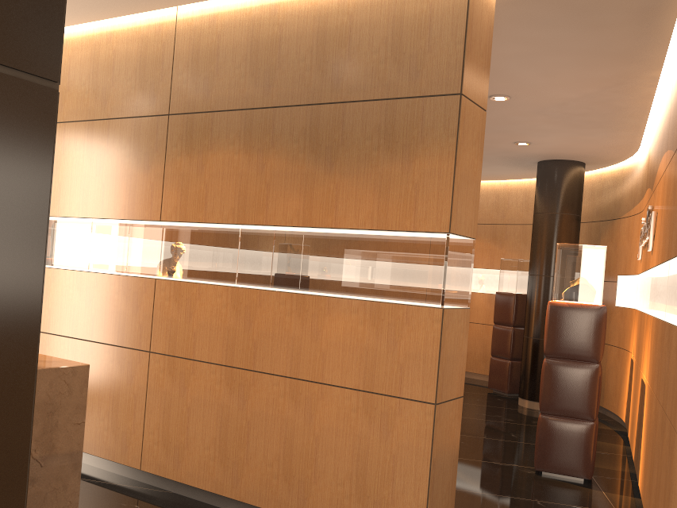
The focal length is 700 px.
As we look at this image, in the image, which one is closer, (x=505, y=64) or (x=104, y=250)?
(x=104, y=250)

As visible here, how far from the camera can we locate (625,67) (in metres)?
5.44

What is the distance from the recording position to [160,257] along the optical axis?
4871mm

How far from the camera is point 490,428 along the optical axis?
7.87 meters

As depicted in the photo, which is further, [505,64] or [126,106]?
[505,64]

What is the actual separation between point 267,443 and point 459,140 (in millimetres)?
2134

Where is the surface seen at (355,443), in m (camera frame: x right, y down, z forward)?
(0.09, 1.08, 4.00)

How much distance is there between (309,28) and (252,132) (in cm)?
73

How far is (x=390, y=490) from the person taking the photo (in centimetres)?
387

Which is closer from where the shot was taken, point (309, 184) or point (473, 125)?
point (473, 125)

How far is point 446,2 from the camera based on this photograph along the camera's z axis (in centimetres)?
389

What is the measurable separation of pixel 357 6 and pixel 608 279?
667 centimetres

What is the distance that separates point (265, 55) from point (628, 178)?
6.31m

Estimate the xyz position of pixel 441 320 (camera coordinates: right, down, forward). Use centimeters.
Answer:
(55, 36, 378)

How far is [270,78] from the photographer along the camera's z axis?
4470 mm

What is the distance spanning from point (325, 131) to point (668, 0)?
2.11 m

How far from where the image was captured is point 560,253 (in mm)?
6120

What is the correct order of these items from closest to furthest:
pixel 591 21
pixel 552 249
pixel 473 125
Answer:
1. pixel 473 125
2. pixel 591 21
3. pixel 552 249

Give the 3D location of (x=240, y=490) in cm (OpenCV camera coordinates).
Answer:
(-62, 150, 439)

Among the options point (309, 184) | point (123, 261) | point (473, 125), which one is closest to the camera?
point (473, 125)

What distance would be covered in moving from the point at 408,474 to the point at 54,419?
1970 millimetres

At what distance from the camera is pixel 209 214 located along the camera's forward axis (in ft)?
15.3

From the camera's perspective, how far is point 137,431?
16.0 feet
